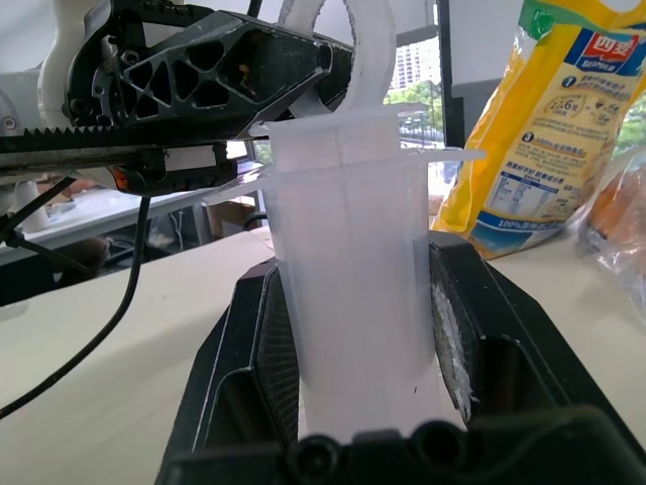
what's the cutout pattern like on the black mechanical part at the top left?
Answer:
it has a lattice of angular holes separated by thin ribs.
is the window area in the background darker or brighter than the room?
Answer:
it's brighter, with daylight coming in from outside.
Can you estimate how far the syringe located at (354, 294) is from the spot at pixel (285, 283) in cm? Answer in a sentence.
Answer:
Measured in 3D, the distance from the spot at pixel (285, 283) to the syringe located at (354, 294) is 1.5 cm.
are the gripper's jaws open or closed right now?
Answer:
partly open, around a translucent plastic tube
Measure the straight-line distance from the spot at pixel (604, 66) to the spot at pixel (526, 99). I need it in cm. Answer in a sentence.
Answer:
The Euclidean distance from the spot at pixel (604, 66) to the spot at pixel (526, 99) measures 5.5 cm.
